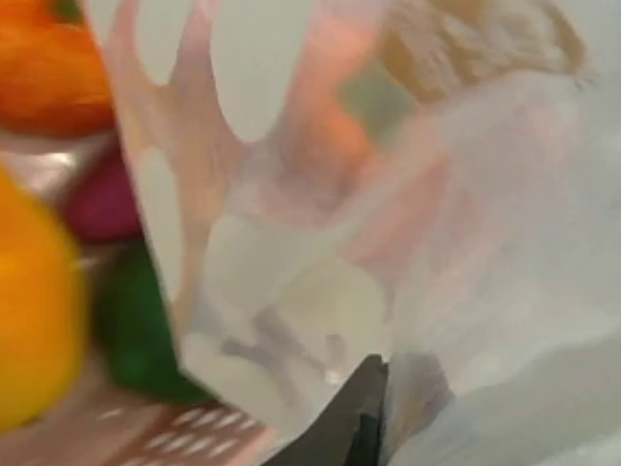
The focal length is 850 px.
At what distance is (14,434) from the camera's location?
325 mm

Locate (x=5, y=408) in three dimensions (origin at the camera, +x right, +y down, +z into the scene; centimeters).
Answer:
(-9.6, 5.6, 28.3)

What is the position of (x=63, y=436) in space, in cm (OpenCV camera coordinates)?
(-9.3, 7.8, 33.4)

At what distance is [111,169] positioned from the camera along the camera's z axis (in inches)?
13.05

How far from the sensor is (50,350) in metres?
0.287

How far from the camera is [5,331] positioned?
0.910 feet

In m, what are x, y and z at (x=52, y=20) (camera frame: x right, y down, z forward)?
(-0.087, -0.072, 0.308)

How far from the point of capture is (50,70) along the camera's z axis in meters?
0.306

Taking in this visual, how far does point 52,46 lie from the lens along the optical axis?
30.6 cm

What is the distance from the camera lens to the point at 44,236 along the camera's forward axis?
0.293 metres

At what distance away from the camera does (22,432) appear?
12.86 inches

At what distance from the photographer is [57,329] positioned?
289 mm
